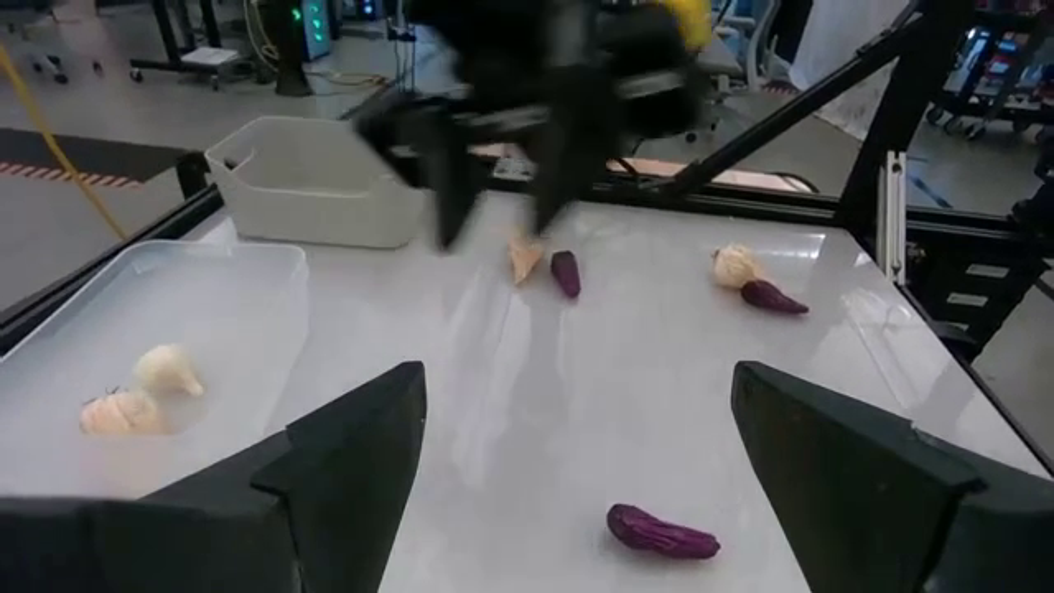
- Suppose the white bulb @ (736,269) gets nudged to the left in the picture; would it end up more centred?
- Yes.
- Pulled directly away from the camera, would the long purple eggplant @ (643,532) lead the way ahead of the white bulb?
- No.
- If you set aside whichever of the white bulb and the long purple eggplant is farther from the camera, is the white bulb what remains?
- No.
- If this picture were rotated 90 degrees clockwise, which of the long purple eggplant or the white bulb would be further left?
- The long purple eggplant.
